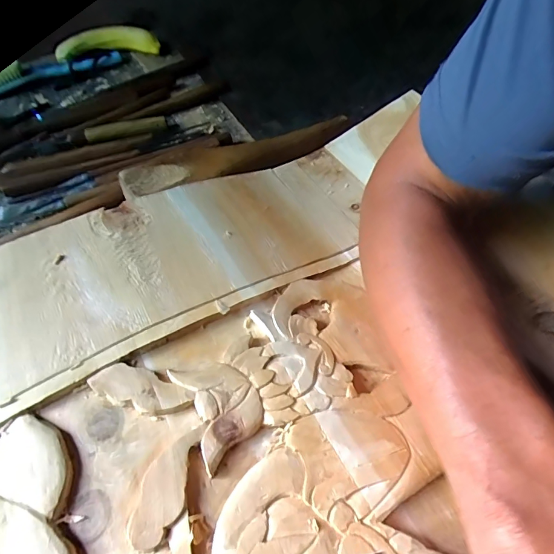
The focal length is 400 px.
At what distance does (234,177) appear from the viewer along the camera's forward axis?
0.390 meters

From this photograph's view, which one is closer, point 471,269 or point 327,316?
point 471,269

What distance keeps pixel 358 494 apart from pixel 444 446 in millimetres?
56

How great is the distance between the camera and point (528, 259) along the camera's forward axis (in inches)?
13.22

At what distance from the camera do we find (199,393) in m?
0.243

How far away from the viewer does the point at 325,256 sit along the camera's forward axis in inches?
13.52

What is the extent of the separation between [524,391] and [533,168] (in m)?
0.127

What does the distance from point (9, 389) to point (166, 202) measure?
0.590ft

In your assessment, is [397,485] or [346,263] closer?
[397,485]

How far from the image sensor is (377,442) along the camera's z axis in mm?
238

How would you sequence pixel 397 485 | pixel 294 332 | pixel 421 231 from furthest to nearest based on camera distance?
pixel 294 332 → pixel 421 231 → pixel 397 485

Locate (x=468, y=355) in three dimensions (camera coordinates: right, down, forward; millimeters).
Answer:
(98, 40, 206)

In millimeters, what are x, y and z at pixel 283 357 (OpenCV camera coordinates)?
(4, 54, 267)

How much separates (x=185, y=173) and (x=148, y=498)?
0.945ft

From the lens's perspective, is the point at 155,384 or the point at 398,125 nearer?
the point at 155,384

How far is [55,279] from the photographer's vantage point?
0.288 meters

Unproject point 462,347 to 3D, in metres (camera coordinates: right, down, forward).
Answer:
(0.096, 0.037, 0.209)

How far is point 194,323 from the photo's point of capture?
275mm

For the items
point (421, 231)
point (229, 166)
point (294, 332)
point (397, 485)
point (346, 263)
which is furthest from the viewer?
point (229, 166)

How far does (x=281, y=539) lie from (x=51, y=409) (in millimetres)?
152

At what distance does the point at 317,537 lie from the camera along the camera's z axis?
0.201 meters

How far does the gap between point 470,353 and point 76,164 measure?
444 millimetres

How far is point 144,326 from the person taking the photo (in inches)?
10.54
